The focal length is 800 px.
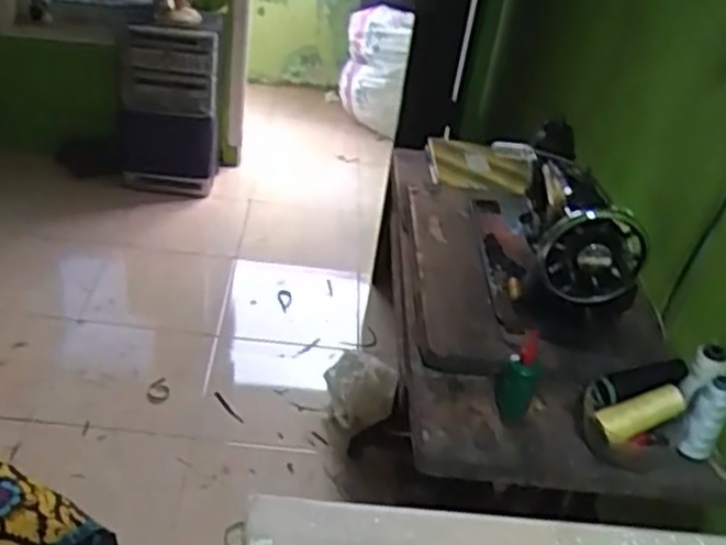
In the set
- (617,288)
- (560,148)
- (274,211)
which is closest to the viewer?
(617,288)

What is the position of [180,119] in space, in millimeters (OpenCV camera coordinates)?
(-552, -464, 2388)

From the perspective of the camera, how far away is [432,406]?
1.04 metres

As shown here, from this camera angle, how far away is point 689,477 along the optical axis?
96.6 cm

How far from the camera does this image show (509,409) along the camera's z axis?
104.2 centimetres

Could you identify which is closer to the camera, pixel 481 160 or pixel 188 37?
pixel 481 160

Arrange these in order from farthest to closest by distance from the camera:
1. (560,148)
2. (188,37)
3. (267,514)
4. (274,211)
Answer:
(274,211) > (188,37) > (560,148) > (267,514)

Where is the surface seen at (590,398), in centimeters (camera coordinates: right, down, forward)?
(28.0, 15.5, 100.3)

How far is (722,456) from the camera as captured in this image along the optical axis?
1.02 metres

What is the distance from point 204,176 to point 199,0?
0.57 m

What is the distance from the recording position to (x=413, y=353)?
1.10 m

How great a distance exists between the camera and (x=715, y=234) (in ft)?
3.75

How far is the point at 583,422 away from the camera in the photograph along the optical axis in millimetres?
1018

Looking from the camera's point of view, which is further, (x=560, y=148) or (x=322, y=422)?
(x=322, y=422)

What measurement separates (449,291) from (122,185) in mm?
1807

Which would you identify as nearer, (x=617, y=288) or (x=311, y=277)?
(x=617, y=288)

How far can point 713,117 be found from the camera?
121.9 cm

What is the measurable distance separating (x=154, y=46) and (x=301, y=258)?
0.78 m

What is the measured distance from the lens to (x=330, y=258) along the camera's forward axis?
275.4 cm

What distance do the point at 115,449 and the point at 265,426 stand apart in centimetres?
37.0

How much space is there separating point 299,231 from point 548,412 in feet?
5.70

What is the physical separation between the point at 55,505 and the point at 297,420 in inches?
32.99

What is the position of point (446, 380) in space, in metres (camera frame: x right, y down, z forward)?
(0.112, 0.145, 1.079)
